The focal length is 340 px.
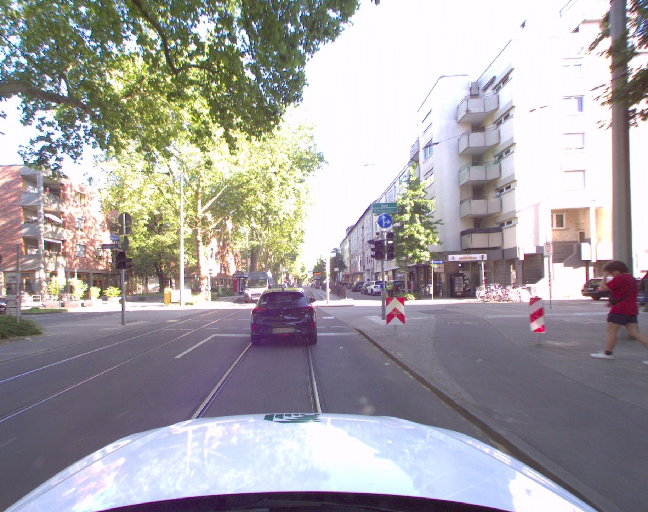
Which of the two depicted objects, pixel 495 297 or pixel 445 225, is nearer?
pixel 495 297

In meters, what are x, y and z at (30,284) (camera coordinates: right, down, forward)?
(-44.88, 4.32, 47.82)

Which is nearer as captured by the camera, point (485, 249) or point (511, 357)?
point (511, 357)

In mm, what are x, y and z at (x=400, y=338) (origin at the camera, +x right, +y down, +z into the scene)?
(1937, 2128, 9016)

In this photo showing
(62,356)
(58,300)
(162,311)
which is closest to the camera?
(62,356)

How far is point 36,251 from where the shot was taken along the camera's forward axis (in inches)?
1286

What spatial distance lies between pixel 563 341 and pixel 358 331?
493 cm

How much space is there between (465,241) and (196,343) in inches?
1042

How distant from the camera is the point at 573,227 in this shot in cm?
2879

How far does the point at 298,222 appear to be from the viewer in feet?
181

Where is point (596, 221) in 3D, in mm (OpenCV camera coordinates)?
(19370, -2325, 27283)

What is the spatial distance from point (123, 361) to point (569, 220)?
32139mm

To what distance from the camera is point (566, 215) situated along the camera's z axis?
94.9 ft

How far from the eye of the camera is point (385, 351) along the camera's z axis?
24.4 feet

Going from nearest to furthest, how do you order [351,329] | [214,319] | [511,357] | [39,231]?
[511,357] < [351,329] < [214,319] < [39,231]

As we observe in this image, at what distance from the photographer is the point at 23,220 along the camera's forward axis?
31324mm

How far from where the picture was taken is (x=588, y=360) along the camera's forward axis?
20.6 feet

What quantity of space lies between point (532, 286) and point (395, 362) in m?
24.6

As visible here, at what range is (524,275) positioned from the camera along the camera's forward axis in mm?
28306

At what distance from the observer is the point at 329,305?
72.6 feet

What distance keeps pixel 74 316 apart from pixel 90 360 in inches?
576

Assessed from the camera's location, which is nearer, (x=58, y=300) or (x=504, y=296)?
(x=504, y=296)

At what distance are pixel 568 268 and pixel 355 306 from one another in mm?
17120
